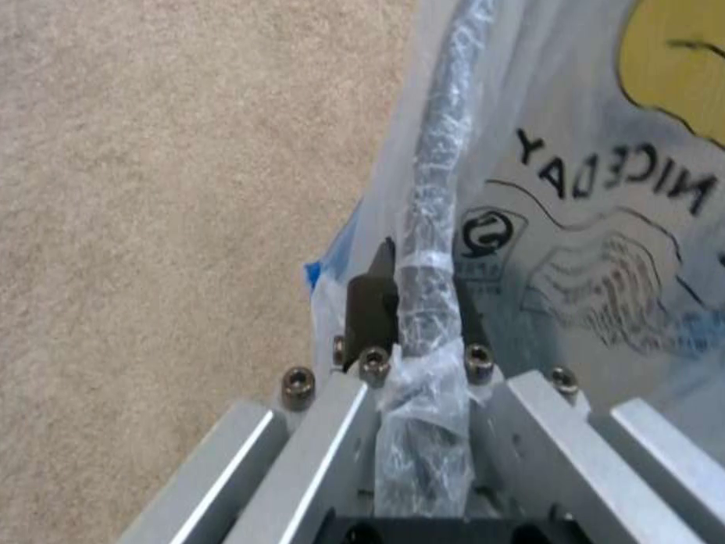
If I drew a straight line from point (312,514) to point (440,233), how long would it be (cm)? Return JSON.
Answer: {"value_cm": 7}
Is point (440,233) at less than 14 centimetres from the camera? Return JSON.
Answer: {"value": true}
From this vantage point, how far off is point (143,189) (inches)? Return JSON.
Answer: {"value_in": 13}
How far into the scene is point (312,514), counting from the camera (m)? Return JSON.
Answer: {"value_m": 0.07}
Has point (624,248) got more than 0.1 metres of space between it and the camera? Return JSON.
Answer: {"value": true}
